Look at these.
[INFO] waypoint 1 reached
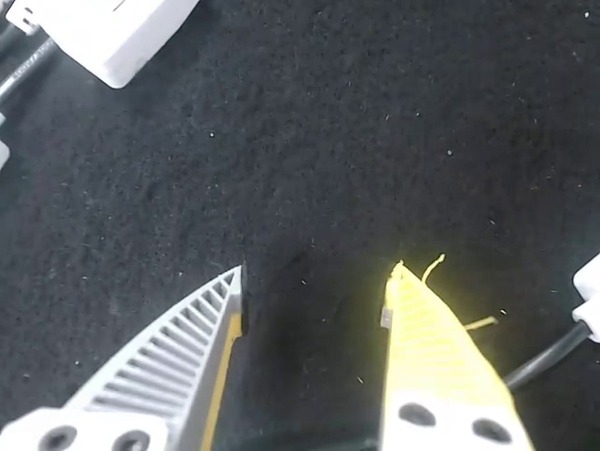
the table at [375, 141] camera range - 15.0 cm
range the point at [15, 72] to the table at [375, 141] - 12.9 cm
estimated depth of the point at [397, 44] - 15.6 cm
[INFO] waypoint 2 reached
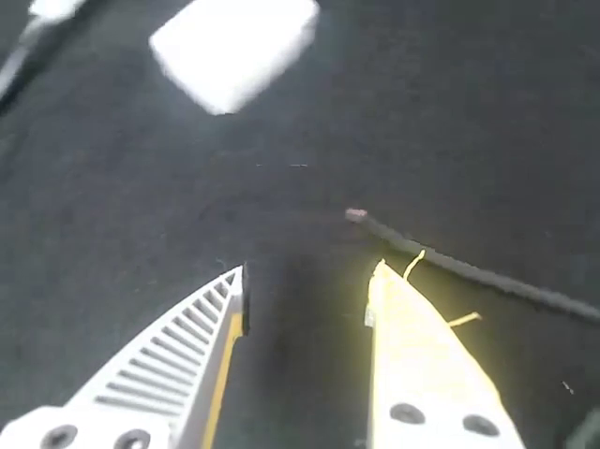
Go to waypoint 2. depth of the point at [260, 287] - 14.8 cm
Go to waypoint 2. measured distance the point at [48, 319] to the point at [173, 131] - 7.9 cm
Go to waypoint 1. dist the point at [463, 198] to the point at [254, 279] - 7.6 cm
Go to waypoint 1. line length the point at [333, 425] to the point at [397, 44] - 13.2 cm
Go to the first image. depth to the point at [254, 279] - 14.2 cm
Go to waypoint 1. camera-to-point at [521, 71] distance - 15.4 cm
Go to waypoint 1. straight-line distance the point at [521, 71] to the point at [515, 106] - 1.4 cm
